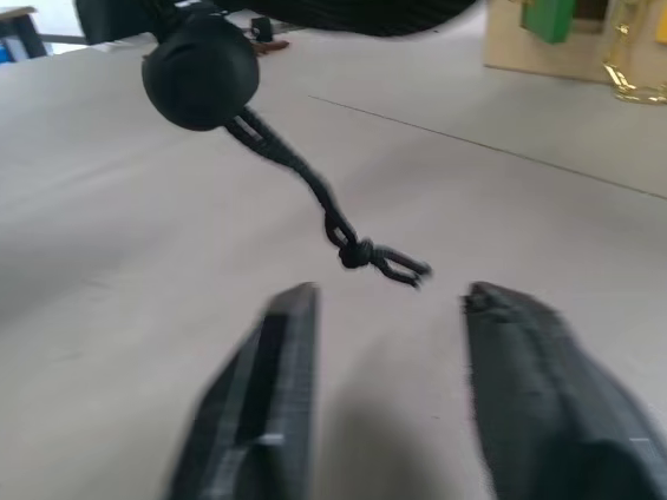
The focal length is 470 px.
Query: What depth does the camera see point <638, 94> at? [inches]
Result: approximately 10.5 in
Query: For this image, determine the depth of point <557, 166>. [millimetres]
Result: approximately 213 mm
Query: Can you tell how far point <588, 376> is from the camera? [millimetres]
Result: approximately 64 mm
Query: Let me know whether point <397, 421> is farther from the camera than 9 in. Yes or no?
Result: no
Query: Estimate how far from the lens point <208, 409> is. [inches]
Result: approximately 2.6 in
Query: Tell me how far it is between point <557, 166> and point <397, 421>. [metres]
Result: approximately 0.161 m
